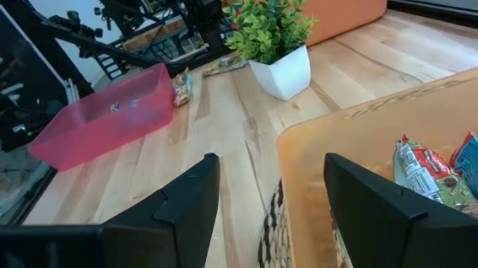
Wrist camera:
The pink bin at (124, 111) is located 43 centimetres from the end effector's fingertips.
The side offset from the fingertips to the white pot at (284, 77) works out to 3 centimetres right.
Counting only the direction the gripper points, the white pot at (284, 77) is ahead of the jaw tips by 29 centimetres.
For the fingertips to be even with the pale orange tray at (471, 101), the arm must advance 11 centimetres.
For the fingers to line up with the pale orange tray at (471, 101), the hand should shift 16 centimetres right.
